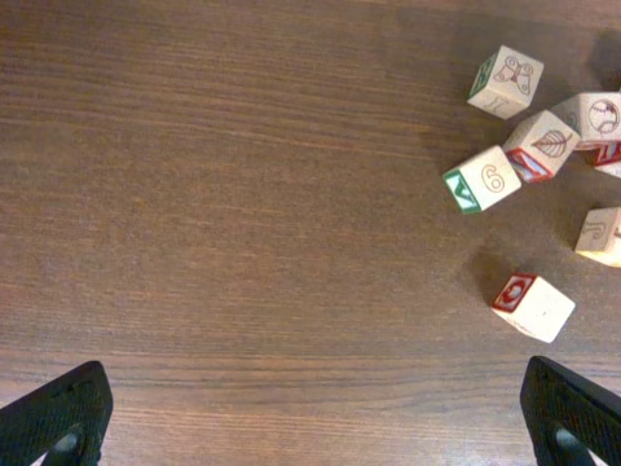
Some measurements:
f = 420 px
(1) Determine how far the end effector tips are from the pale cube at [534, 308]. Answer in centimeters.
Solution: 20.9
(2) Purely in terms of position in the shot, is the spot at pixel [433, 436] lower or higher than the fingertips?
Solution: lower
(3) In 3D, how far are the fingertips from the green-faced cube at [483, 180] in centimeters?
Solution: 20.0
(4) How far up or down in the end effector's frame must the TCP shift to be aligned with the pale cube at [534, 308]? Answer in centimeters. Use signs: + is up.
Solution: -8.1
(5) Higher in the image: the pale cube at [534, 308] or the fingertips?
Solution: the pale cube at [534, 308]
